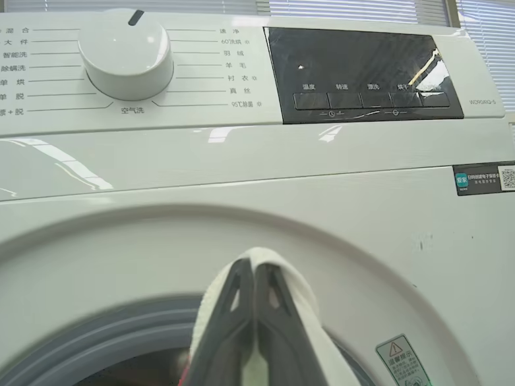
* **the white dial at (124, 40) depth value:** 7.2 inches.
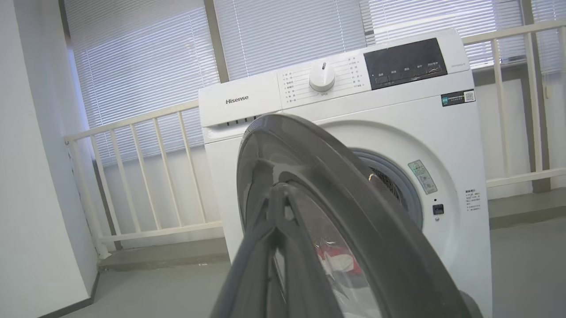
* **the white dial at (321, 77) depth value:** 17.3 inches.
